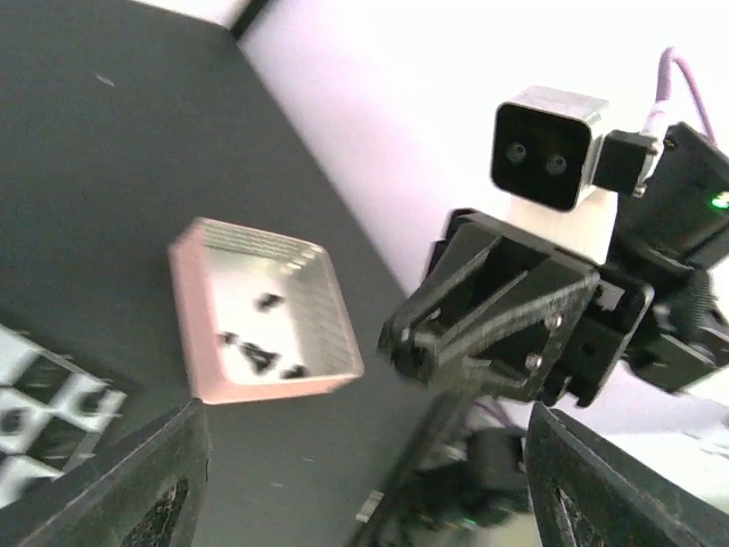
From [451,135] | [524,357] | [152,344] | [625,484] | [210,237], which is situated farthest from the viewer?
[451,135]

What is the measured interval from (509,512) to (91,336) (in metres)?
0.41

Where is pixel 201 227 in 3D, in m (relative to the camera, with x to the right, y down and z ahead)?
(-0.158, -0.048, 0.427)

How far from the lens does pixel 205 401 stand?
395 millimetres

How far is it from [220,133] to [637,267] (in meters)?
0.53

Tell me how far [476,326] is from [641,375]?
179 mm

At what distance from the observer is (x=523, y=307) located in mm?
167

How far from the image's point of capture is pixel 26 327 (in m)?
0.31

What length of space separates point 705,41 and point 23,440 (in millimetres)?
773

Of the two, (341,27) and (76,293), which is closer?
(76,293)

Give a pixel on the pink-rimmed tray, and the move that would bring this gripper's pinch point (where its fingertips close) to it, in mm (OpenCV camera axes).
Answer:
[201,393], offset (-146, 70, 295)

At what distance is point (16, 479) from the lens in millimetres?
265

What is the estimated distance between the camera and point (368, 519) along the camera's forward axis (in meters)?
0.46

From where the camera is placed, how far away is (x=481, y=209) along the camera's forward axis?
2.323 feet

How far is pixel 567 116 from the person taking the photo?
6.64 inches

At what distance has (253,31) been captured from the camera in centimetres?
80.7

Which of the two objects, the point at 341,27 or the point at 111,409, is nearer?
the point at 111,409

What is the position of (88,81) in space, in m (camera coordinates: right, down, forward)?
(-0.302, -0.212, 0.480)
